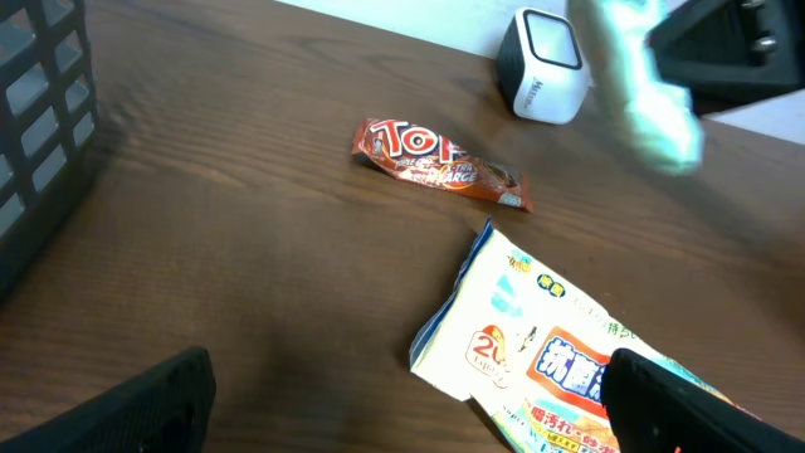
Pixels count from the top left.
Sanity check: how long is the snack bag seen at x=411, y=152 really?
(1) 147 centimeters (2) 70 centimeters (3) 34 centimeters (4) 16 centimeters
4

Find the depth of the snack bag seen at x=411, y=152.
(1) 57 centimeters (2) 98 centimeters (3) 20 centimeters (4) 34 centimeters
4

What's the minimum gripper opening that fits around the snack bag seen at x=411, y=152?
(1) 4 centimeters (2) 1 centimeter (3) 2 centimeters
1

